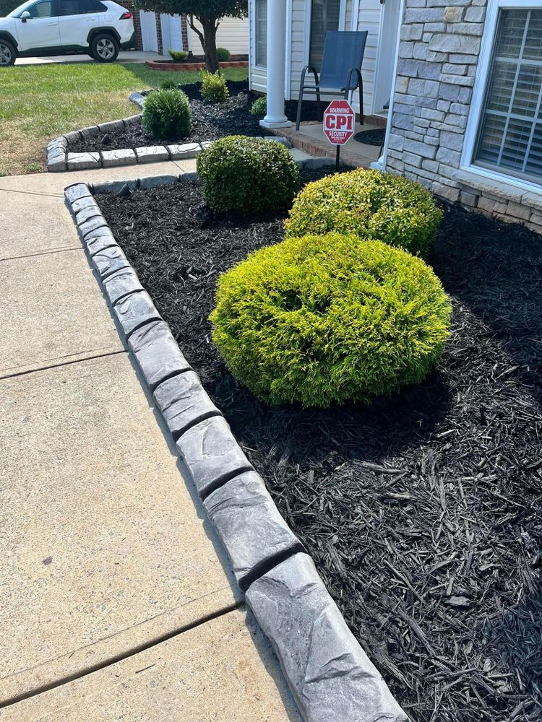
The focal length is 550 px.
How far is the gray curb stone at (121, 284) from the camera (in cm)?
384.8
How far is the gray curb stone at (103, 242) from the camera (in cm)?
449.6
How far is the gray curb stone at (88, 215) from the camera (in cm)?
514.1
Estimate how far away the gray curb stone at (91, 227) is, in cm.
489.1
